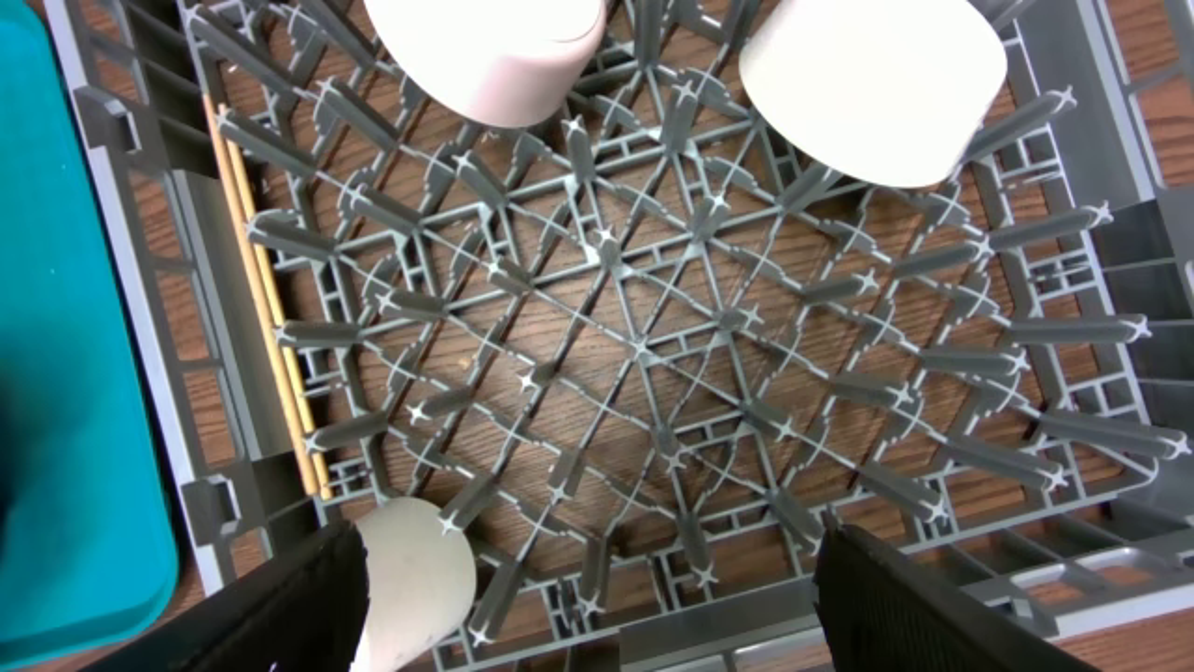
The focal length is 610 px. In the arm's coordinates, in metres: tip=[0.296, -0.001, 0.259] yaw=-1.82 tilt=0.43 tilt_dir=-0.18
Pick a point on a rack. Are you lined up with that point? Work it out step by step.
Rack: pixel (635, 374)
Spot straight below the gripper: (606, 396)
Gap right in the picture ≈ 0.016 m
Gap up in the picture ≈ 0.012 m
Picture right, in the arm's axes = (cos(yaw), sin(yaw)) = (cos(-1.82), sin(-1.82)) = (-0.247, -0.969)
Picture up, in the arm's axes = (-sin(yaw), cos(yaw)) = (0.969, -0.247)
Move = gap right · picture right + gap up · picture up = 0.016 · (-0.247, -0.969) + 0.012 · (0.969, -0.247) = (0.008, -0.018) m
Target = tip + move = (0.296, -0.001) + (0.008, -0.018) = (0.304, -0.019) m
Distance to move = √(0.008² + (-0.018)²) = 0.01970 m
Lined up (within 0.02 m)? 0.01970 < 0.02, so yes
